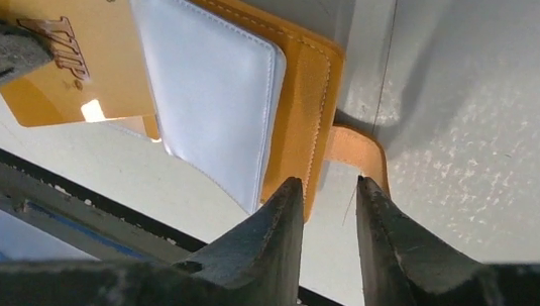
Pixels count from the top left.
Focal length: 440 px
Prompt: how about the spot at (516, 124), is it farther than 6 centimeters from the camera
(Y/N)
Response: Y

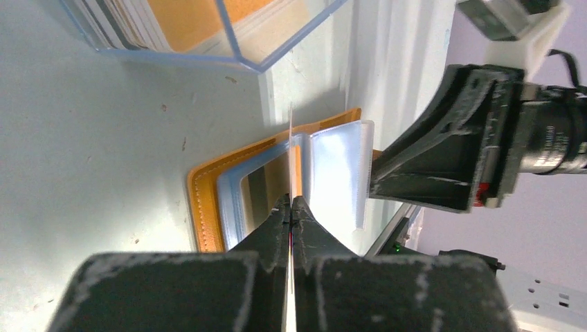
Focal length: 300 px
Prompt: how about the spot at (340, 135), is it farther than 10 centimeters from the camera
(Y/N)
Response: Y

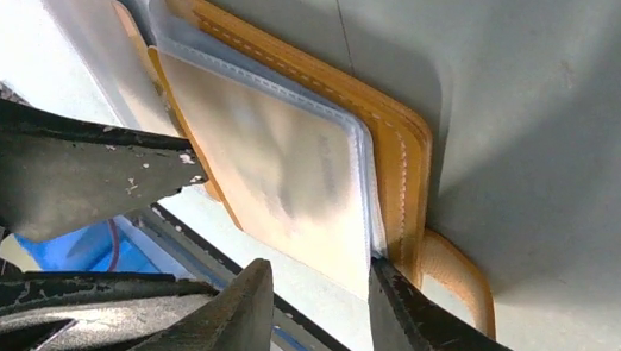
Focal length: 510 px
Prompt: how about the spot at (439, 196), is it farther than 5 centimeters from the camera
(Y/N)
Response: Y

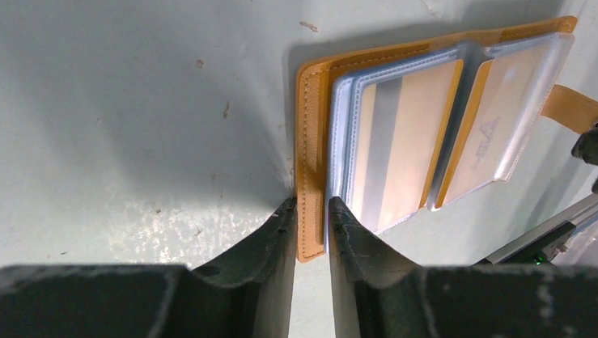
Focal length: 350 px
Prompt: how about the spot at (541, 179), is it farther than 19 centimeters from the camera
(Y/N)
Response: Y

